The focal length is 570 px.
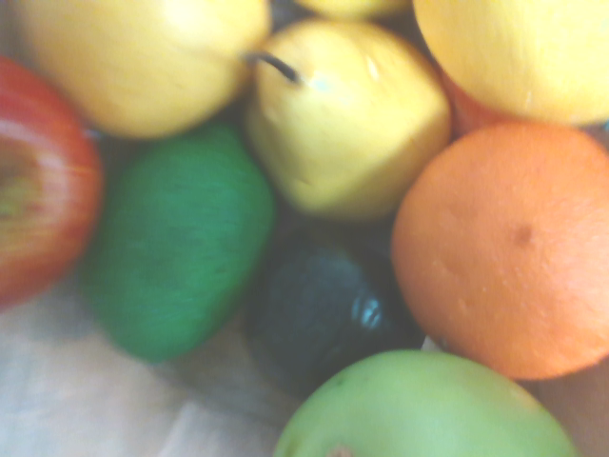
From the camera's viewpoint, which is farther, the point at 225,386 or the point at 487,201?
the point at 225,386

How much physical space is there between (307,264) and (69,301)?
0.471ft

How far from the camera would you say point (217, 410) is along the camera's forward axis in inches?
10.96

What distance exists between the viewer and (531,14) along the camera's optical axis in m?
0.161

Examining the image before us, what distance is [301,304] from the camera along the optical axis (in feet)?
0.665

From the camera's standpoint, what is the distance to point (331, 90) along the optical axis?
184 mm

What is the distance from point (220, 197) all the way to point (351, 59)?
0.213 feet

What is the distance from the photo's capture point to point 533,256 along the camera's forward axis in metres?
0.163

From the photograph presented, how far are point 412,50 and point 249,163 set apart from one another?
6.9 centimetres

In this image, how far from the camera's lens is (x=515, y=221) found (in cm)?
16.6

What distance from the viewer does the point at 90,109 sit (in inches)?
7.78

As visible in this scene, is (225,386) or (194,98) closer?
(194,98)

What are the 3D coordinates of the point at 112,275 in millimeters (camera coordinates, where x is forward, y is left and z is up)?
(207, 68, -16)

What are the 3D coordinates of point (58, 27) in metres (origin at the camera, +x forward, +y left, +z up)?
(0.182, 0.077, 0.064)

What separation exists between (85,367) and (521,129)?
8.91 inches

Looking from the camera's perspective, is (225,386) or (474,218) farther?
(225,386)

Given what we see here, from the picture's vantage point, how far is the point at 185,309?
0.206 metres

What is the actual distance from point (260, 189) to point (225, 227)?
0.79 inches

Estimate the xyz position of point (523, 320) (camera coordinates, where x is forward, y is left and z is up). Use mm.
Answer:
(166, -63, -26)

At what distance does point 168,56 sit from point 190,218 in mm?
54

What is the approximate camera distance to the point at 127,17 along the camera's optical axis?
0.175 meters
